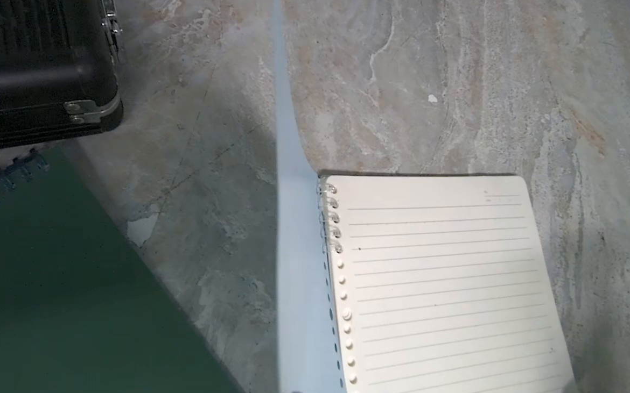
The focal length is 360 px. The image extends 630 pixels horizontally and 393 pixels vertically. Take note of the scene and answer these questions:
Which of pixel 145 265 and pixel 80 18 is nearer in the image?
pixel 80 18

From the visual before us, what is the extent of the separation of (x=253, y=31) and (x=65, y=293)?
0.674ft

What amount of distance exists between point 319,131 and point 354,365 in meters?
0.150

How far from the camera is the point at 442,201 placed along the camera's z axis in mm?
285

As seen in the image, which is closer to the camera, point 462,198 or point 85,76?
point 85,76

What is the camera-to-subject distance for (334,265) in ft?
0.795

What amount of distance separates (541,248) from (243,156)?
0.804ft

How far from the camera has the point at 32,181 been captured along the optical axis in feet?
0.628

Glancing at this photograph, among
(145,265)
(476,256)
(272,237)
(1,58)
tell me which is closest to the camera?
(1,58)

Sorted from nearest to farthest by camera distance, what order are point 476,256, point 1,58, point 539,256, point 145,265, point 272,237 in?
point 1,58 → point 145,265 → point 272,237 → point 476,256 → point 539,256

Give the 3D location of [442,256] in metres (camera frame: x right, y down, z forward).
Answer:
(0.091, 0.042, 0.272)

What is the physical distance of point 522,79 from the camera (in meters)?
0.351

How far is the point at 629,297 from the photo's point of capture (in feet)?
1.062

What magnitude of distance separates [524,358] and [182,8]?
34.2 centimetres

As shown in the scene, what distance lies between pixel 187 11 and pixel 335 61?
0.378 feet

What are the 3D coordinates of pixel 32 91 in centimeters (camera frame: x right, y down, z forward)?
(-13.2, -4.6, 15.8)

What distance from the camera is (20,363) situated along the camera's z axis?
0.171 metres

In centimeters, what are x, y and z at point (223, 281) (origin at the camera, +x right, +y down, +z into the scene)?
(-5.7, 4.9, 21.7)

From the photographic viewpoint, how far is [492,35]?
35.3 centimetres

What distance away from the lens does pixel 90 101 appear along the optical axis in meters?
0.176

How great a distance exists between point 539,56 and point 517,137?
9.6 cm

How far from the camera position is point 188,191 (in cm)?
22.3

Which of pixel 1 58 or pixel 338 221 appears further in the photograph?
pixel 338 221
